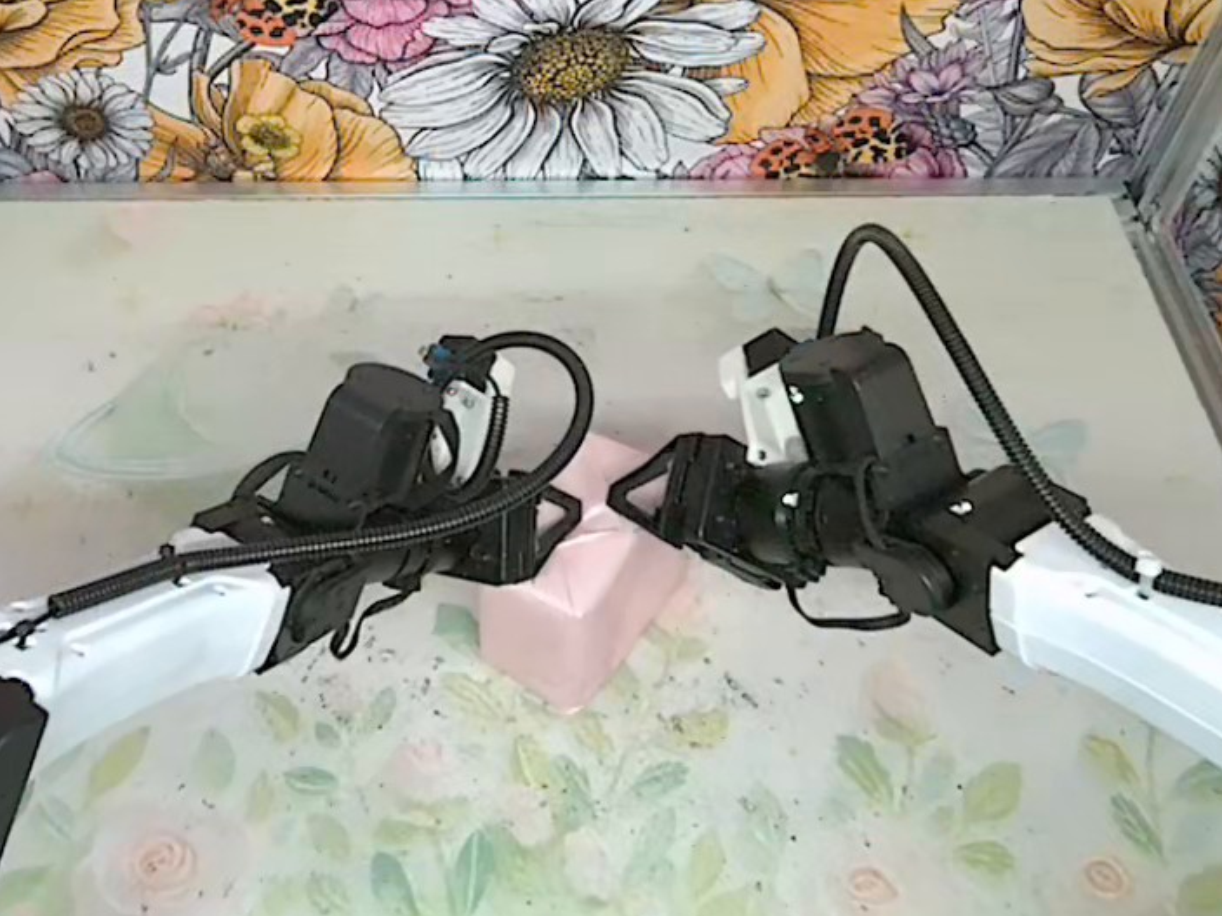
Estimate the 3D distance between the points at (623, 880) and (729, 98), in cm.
69.0
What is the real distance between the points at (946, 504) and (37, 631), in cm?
41.7
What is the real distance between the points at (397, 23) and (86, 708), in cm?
74.7
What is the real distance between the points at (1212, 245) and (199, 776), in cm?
99.3
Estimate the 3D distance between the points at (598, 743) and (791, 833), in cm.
13.7
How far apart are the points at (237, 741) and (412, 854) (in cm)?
14.4
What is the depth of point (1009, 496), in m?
0.630
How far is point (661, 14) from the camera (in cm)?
114.5
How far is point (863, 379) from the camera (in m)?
0.662
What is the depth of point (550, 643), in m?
0.827
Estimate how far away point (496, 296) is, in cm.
117.3
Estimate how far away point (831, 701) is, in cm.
92.6
